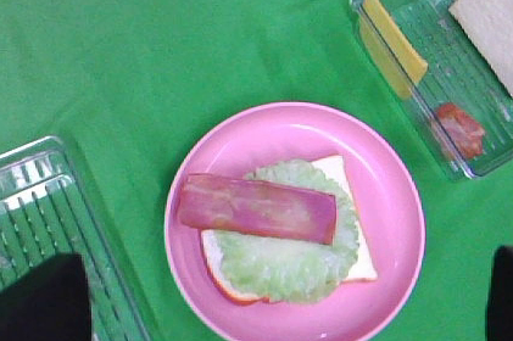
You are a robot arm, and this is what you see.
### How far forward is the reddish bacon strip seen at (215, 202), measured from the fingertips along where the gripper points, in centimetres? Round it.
33 centimetres

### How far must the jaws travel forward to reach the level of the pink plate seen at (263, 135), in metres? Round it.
0.38 metres

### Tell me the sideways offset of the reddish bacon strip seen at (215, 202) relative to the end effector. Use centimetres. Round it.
left by 5 centimetres

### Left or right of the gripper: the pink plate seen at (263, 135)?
left

